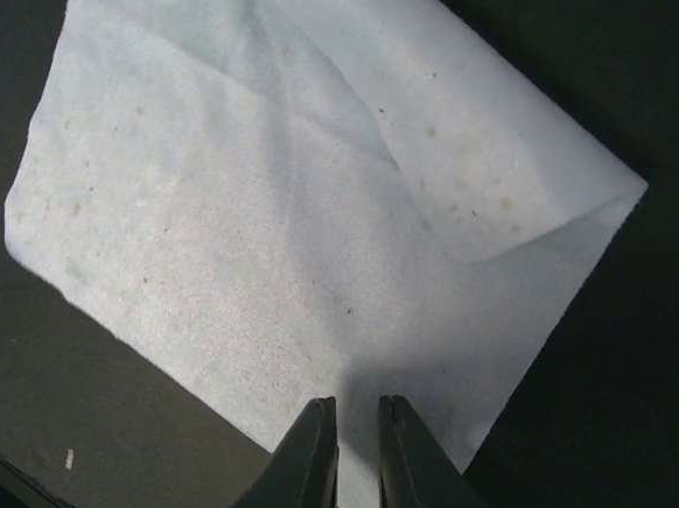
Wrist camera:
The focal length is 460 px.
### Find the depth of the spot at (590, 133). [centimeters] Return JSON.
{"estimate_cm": 8.1}

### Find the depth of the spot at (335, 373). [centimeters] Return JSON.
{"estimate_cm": 9.9}

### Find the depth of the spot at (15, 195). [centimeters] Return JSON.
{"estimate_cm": 13.5}

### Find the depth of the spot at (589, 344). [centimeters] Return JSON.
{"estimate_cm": 8.3}

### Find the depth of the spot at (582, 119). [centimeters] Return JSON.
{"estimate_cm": 8.1}

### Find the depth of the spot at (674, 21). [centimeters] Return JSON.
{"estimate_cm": 7.5}

